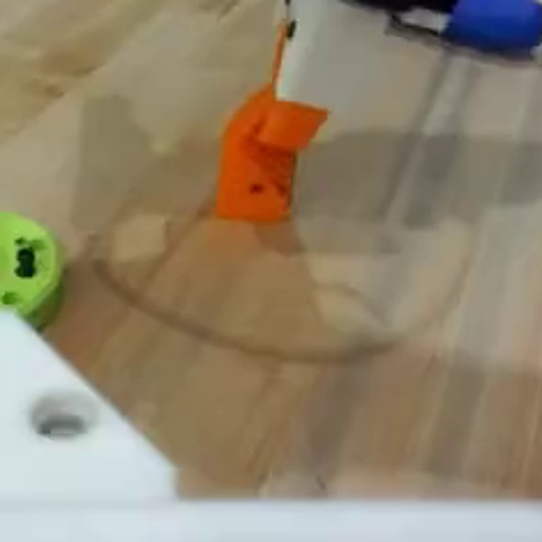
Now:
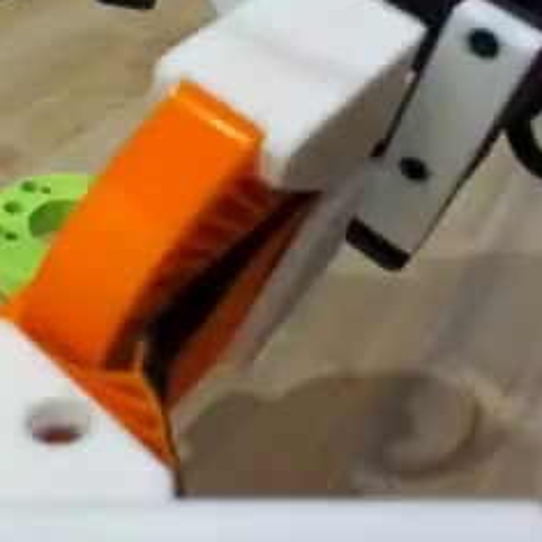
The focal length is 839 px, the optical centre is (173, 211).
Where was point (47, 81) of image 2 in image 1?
out of view
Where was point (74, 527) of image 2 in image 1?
on the gripper
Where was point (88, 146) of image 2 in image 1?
out of view
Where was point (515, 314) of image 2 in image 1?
[429, 292]
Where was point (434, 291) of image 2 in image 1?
[348, 280]
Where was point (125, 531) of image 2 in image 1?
on the gripper
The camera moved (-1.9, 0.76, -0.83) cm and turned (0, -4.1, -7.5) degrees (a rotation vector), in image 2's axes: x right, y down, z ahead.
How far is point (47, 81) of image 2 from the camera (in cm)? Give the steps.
In image 1: out of view, so can't triangulate
Depth: about 55.3 cm
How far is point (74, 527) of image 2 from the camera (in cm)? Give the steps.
In image 1: it moves with the camera, so can't triangulate
Depth: about 10.5 cm
